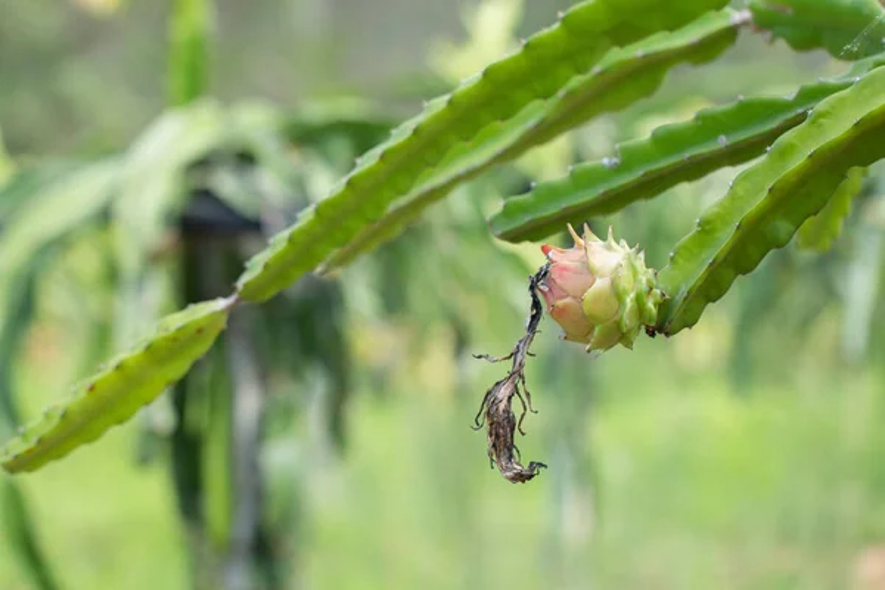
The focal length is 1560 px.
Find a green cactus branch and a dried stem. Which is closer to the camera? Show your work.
Green cactus branch: pixel (555, 118), depth: about 87.2 cm
Dried stem: pixel (506, 394), depth: about 67.7 cm
Depths: 67.7 < 87.2
Closer to the camera: dried stem
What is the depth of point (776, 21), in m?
0.878
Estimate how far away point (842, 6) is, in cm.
83.2
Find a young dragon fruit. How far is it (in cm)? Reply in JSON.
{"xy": [599, 291], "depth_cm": 66.7}
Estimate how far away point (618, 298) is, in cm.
67.1
